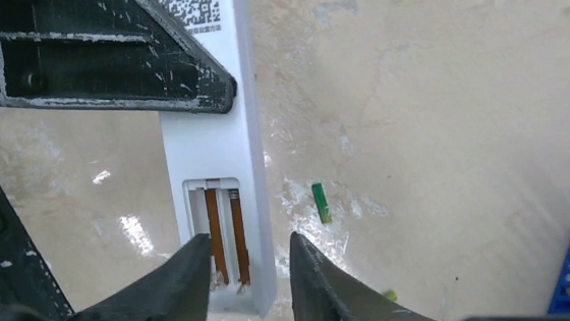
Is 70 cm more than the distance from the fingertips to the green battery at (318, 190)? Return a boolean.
True
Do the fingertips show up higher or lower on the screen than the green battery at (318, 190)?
Lower
